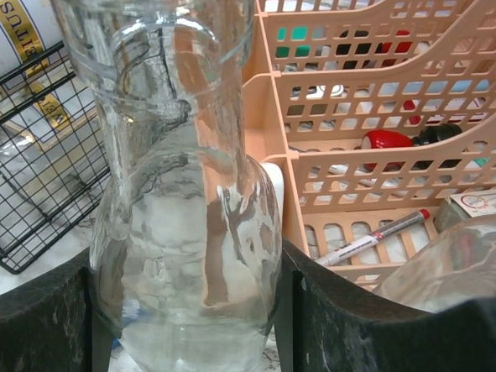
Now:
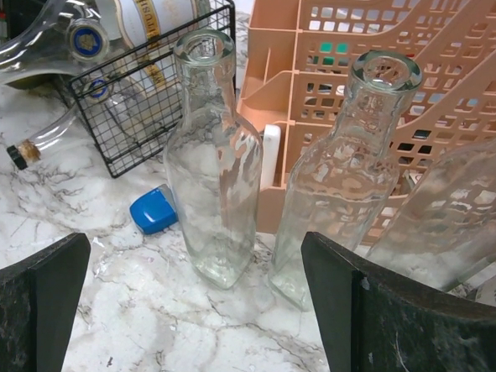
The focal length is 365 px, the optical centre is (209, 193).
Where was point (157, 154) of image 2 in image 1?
[88, 216]
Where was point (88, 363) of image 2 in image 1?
out of view
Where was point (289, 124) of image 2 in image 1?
[290, 158]
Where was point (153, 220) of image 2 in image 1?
hidden
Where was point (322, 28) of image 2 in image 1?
[282, 8]
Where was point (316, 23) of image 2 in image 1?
[273, 4]
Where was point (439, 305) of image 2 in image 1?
on the gripper
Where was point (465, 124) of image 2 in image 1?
out of view
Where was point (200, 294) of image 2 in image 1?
out of view
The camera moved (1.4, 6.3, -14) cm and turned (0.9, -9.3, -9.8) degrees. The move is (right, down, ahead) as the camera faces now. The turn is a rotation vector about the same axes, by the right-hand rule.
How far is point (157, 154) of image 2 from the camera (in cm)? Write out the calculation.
Same point in image 1: (88, 216)
Lens distortion: small
Corrected for the turn = (88, 216) rotated by (-0.9, 9.3, 9.8) degrees = (148, 206)
Disparity in y = 206 - 154 = 52 px
Pixels from centre = 206 - 193 = 13 px
Depth = (focal length × move down - pixels from centre × move ahead) / disparity = (365 × 6.3 - 13 × (-14)) / 52 = (2299.5 - (-182)) / 52 = 2481.5 / 52 = 47.7 cm
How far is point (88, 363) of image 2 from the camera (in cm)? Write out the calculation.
Same point in image 1: out of view, so can't triangulate
Estimated depth ≈ 33.9 cm
